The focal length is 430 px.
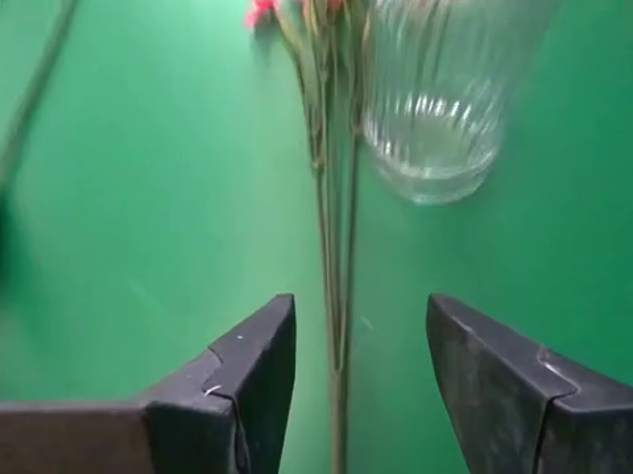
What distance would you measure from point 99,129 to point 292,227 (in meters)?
0.134

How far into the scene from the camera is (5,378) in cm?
18.7

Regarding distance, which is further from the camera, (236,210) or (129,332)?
(236,210)

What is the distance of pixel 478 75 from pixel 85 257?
193 millimetres

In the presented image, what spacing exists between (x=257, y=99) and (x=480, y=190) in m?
0.134

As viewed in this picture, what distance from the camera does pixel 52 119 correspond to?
25.6 centimetres

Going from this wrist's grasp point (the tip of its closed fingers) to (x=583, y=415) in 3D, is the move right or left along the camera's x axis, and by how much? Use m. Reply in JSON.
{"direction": "right", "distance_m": 0.021}

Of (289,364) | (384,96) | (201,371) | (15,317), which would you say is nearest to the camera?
(201,371)

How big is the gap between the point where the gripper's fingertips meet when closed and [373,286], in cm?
8.2

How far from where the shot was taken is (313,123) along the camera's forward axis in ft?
0.769

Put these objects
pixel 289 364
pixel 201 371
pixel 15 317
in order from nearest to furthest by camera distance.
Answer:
pixel 201 371 < pixel 289 364 < pixel 15 317

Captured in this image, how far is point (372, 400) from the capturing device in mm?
168

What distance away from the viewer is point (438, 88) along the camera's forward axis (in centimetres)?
15.6

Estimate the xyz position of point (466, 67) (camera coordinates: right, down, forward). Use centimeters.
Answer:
(5.1, -5.8, 14.5)

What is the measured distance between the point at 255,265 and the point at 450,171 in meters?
0.099

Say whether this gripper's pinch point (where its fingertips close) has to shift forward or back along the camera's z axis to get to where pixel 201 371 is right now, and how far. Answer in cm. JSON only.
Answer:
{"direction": "back", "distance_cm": 4.3}

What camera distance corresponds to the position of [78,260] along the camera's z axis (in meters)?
0.210

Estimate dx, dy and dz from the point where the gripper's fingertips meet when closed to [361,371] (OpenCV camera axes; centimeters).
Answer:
(0.7, 3.5, 6.4)

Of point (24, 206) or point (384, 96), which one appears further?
point (24, 206)

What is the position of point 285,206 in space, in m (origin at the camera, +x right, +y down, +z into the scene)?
(-0.015, -0.015, 0.213)

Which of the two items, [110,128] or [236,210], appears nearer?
[236,210]

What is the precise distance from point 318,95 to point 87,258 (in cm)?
14.9

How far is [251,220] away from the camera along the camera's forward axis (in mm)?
211

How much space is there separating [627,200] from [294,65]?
0.191 metres

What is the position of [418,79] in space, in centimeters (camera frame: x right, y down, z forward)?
(3.7, -5.8, 15.6)

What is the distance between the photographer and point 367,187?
0.699 ft

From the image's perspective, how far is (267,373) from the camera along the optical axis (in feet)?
0.239
